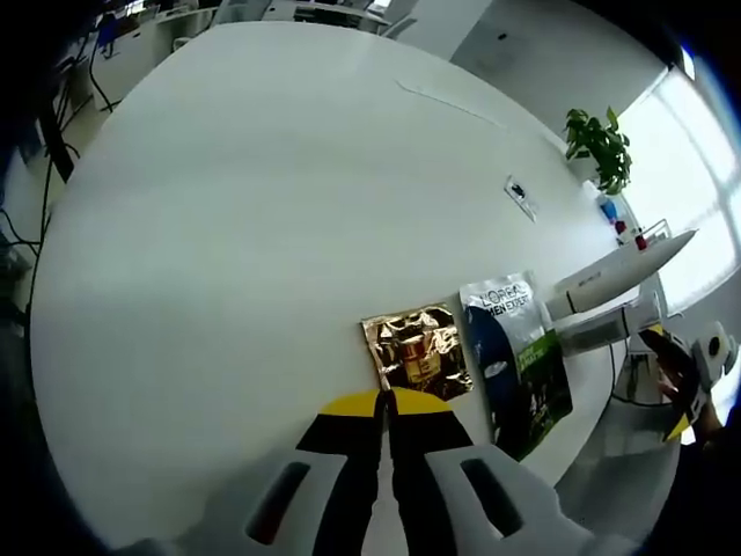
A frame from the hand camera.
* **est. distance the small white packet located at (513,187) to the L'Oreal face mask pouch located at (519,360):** 244mm.
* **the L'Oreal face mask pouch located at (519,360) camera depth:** 161mm.
